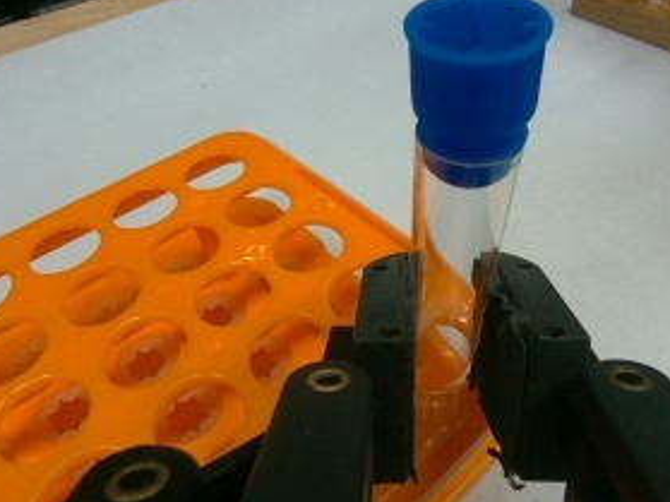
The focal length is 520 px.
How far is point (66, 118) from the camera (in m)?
0.259
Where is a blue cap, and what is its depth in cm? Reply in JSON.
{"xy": [479, 34], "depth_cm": 5.3}
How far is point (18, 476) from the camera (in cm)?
9.7
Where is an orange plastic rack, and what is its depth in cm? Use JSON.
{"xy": [111, 335], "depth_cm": 11.7}
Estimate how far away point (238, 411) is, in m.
0.102
